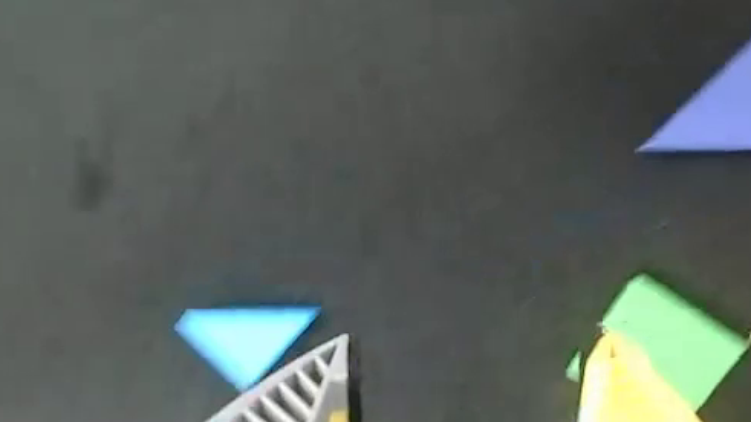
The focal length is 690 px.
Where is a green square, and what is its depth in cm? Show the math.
Pixel: (670, 334)
Edges: (620, 294), (724, 377)
Span in pixels = √((724 - 620)² + (377 - 294)²) = 133 px
Actual span ≈ 3.7 cm
Depth = focal length · actual span / span in pixels = 690 · 3.7 / 133 = 19.2 cm
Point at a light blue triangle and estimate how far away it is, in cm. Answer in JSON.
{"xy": [247, 337], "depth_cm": 23.1}
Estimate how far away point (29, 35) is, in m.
0.241
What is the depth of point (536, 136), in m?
0.210
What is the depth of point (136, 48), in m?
0.233
